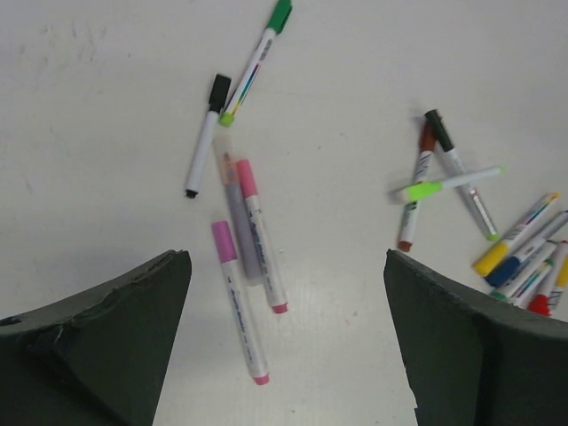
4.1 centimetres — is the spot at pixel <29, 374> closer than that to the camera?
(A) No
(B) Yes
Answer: (A) No
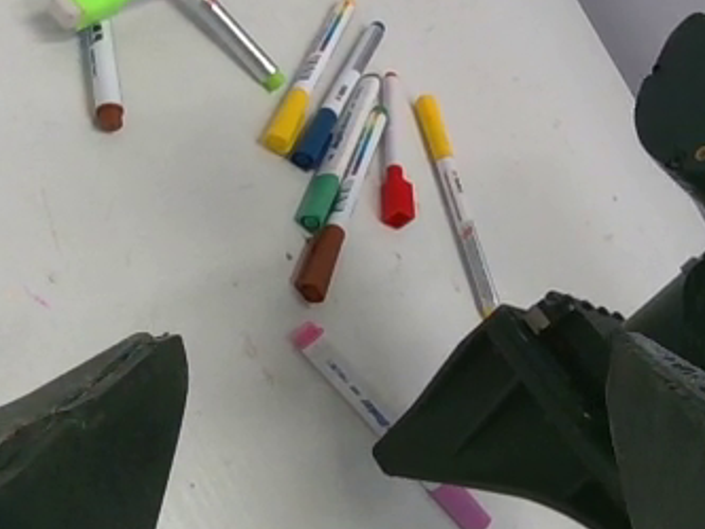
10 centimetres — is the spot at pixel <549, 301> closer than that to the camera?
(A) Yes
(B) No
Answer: (B) No
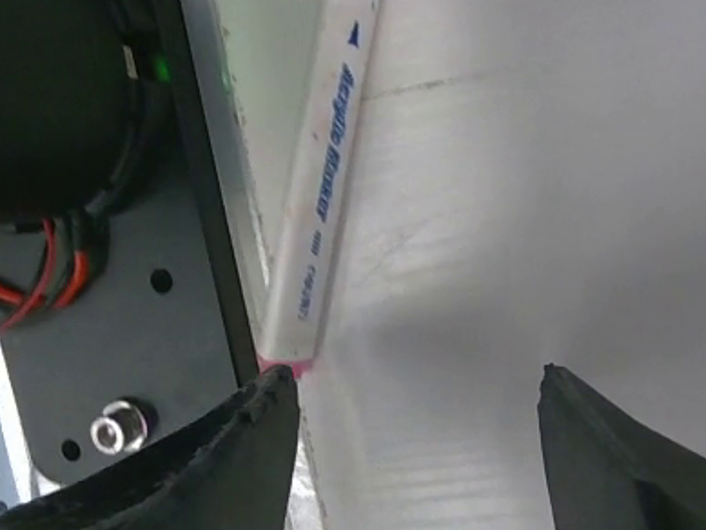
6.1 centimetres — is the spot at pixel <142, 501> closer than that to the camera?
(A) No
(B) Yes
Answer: (A) No
